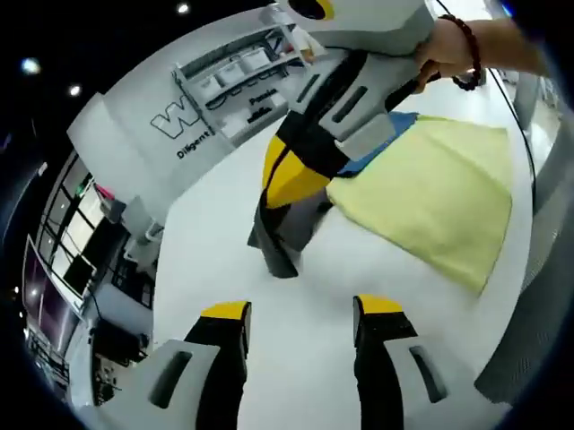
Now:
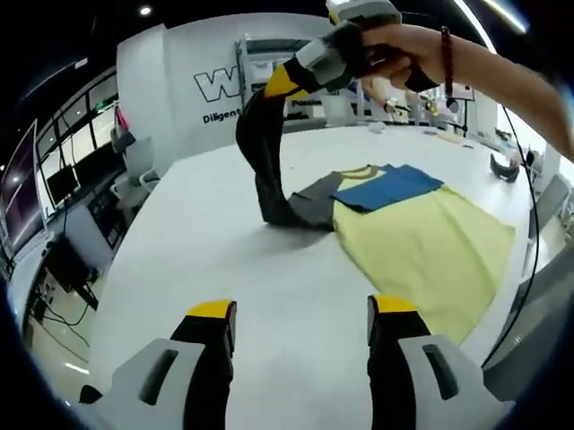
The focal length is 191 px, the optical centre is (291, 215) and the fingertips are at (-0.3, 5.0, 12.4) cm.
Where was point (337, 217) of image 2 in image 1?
[331, 192]
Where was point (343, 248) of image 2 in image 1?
[347, 218]
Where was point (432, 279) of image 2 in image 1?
[442, 211]
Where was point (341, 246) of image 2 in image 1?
[345, 217]
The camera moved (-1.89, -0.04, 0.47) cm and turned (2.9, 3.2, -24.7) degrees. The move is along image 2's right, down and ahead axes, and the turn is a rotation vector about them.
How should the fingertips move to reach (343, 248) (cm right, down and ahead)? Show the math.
Match in image 1: (347, 218)
Lens distortion: small
Without the rotation = (347, 218) rotated by (-2.9, -3.2, 24.7) degrees = (328, 248)
Parallax in x = 328 − 343 = -15 px
Pixels from centre = 328 − 291 = 37 px
Depth = (focal length × move right − pixels from centre × move ahead) ÷ parallax = (191 × (-1.89) − 37 × 0.47) ÷ (-15) = (-360.99 − 17.39) ÷ (-15) = -378.38 ÷ (-15) = 25.2 cm
Right of the camera ≈ 7.1 cm
Down from the camera ≈ 4.6 cm
From the fingertips = (right, down, depth) − fingertips = (7.1, 4.6, 25.2) − (-0.3, 5.0, 12.4) = (7.4, -0.4, 12.8) cm
Between the fingers? no
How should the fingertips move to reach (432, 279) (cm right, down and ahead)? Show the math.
Match in image 1: (442, 211)
Lens distortion: too large to triangulate
Depth ≈ 18.1 cm
Right of the camera ≈ 17.8 cm
Down from the camera ≈ 8.2 cm
From the fingertips = (right, down, depth) − fingertips = (17.8, 8.2, 18.1) − (-0.3, 5.0, 12.4) = (18.1, 3.2, 5.7) cm
Between the fingers? no
